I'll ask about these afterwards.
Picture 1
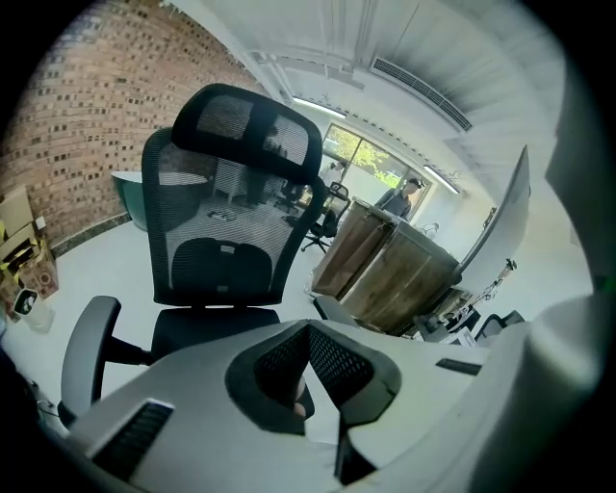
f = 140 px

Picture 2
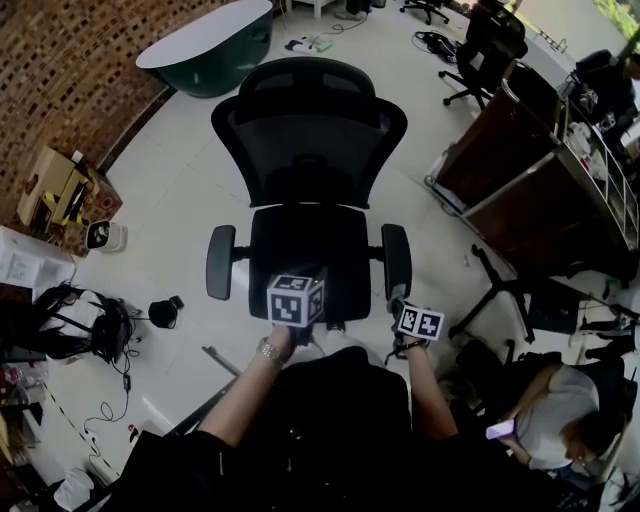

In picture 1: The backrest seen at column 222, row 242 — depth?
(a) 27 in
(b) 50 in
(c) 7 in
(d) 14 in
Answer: (d)
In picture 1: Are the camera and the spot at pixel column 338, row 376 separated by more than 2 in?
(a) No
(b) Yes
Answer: (b)
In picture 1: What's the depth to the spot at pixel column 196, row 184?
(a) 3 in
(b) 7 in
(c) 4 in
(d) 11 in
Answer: (d)
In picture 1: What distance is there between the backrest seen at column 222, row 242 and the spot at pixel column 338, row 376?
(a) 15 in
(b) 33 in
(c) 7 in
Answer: (a)
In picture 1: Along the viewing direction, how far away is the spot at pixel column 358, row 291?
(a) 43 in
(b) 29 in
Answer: (a)
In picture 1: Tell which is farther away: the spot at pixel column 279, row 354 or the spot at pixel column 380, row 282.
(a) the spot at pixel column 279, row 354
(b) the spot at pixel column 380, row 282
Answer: (b)
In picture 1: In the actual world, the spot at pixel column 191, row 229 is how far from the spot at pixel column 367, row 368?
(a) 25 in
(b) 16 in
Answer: (b)
